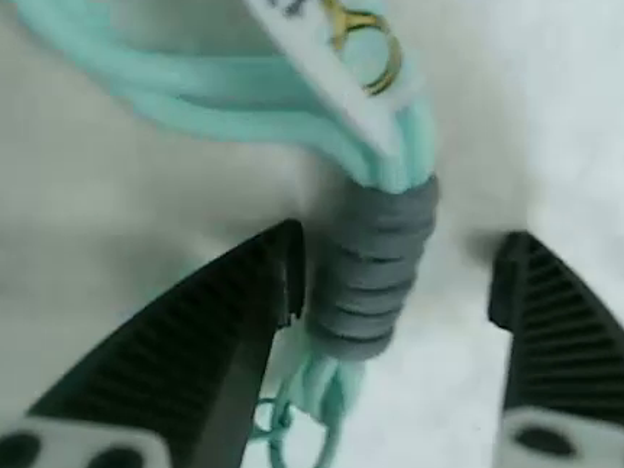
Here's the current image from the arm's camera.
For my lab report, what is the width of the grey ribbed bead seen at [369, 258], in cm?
2.0 cm
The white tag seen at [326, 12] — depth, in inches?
3.9 in
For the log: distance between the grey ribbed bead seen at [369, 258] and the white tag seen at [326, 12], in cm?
5.0 cm
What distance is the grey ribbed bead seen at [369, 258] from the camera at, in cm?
12.6 cm
